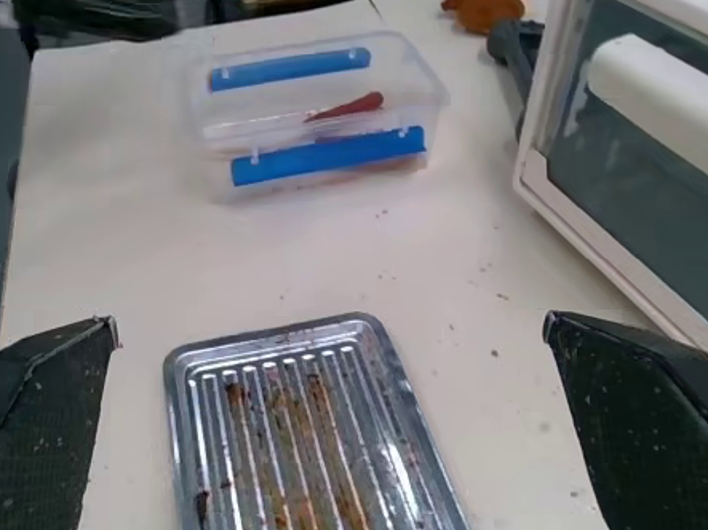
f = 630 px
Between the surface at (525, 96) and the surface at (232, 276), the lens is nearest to the surface at (232, 276).
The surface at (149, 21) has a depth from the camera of 17 in.
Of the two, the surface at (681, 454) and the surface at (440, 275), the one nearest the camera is the surface at (681, 454).
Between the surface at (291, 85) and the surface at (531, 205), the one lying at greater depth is the surface at (291, 85).
